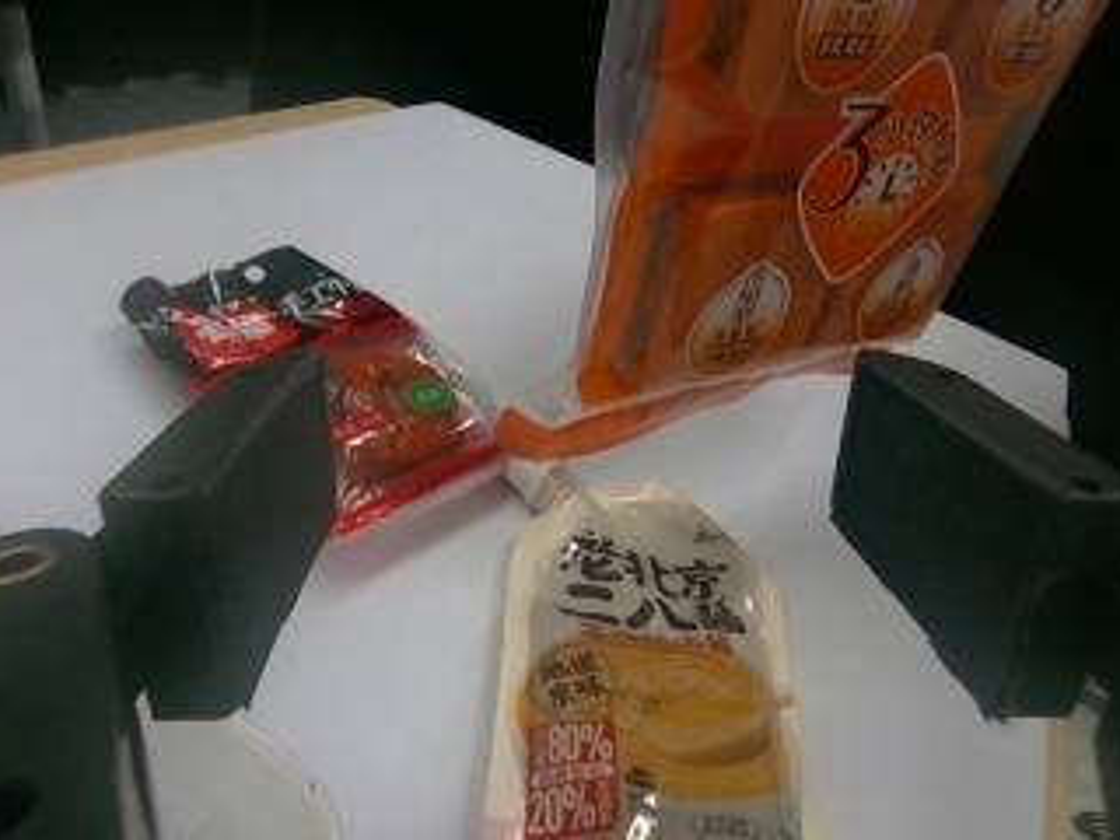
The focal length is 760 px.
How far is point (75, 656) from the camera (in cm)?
5.7
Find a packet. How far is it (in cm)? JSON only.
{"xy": [274, 306], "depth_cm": 32.0}
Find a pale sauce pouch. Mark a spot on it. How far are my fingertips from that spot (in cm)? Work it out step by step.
Where the fingertips would meet: pixel (572, 387), depth: about 10.8 cm
Pale sauce pouch: pixel (645, 722), depth: about 19.9 cm
Ahead = object depth - fingertip depth = 19.9 - 10.8 = 9.1 cm
Right of the fingertips: about 2.3 cm
Down from the fingertips: about 8.4 cm
Straight-line distance = sqrt(ahead^2 + right^2 + down^2) = sqrt(9.1^2 + 2.3^2 + 8.4^2) = 12.6 cm
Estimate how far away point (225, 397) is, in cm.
8.8
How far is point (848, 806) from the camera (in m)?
0.213
